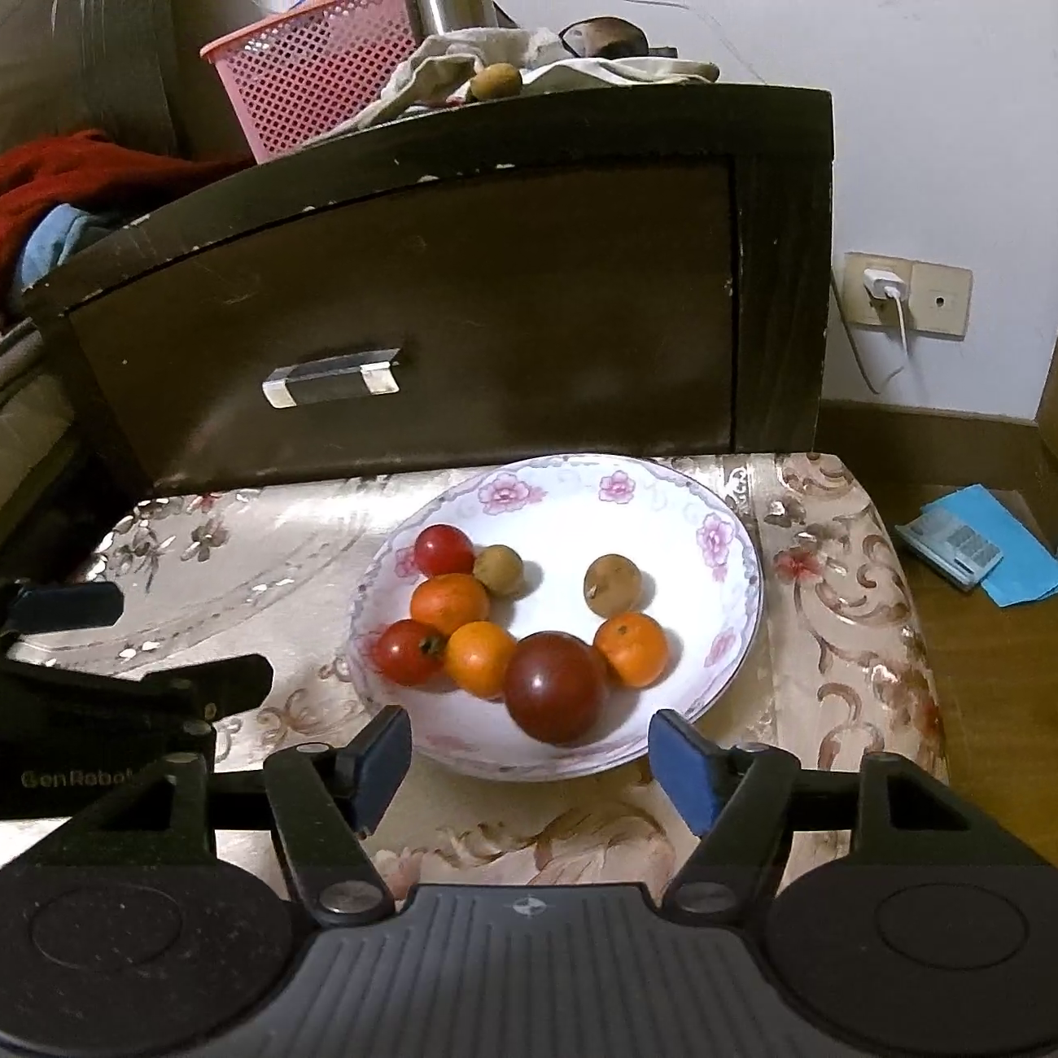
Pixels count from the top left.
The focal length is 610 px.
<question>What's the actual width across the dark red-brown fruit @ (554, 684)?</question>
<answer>~37 mm</answer>
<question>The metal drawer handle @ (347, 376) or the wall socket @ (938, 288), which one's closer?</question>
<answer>The metal drawer handle</answer>
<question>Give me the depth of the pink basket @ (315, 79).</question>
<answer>~360 mm</answer>
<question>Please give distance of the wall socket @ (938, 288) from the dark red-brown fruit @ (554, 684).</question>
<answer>~688 mm</answer>
